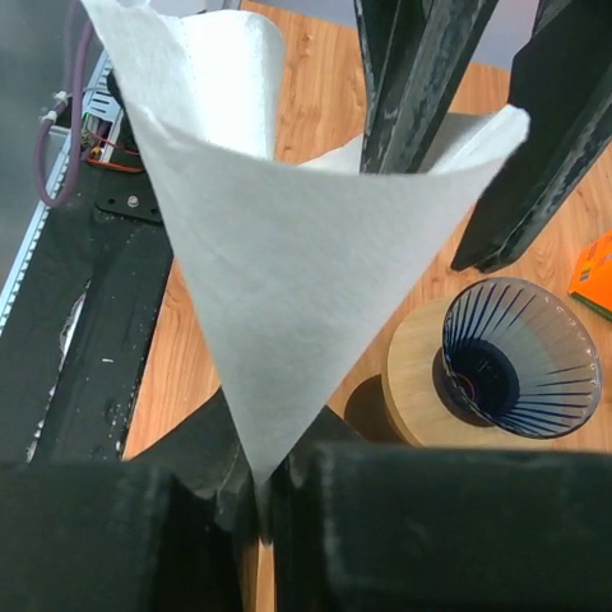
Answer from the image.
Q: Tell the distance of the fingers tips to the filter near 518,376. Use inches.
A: Approximately 10.5in.
